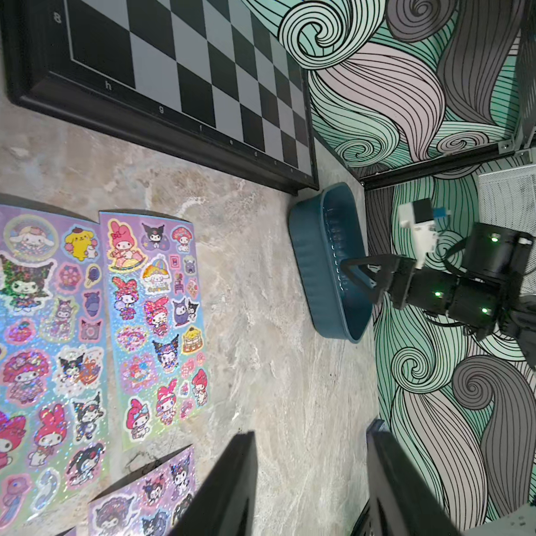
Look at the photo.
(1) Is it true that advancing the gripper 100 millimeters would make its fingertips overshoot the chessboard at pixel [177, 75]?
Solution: No.
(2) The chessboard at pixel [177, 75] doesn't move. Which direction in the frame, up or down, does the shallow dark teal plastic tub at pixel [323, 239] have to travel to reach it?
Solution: Up.
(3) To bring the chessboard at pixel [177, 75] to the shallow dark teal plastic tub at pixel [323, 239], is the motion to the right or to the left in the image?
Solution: Right.
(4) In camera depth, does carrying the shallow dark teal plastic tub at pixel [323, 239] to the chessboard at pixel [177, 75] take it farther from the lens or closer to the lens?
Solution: Closer.
